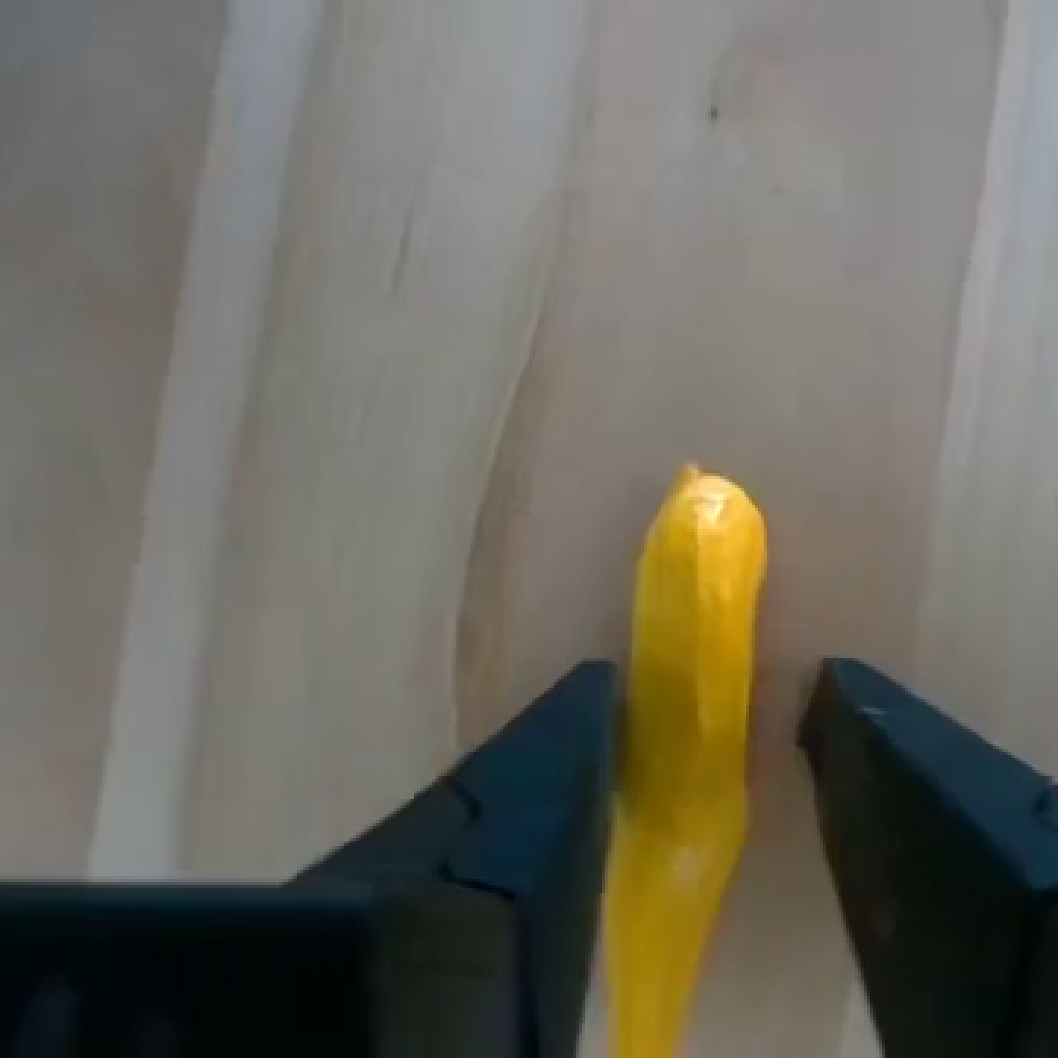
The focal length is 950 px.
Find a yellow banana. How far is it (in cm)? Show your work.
Pixel: (680, 803)
Edges: (621, 759), (744, 771)
Apparent size = sqrt((744 - 621)^2 + (771 - 759)^2) = 124 px
Real size ≈ 1.1 cm
Depth = focal length * real size / apparent size = 950 * 1.1 / 124 = 8.4 cm
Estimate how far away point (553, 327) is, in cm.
9.3
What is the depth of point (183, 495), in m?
0.093
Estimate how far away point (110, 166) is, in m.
0.097
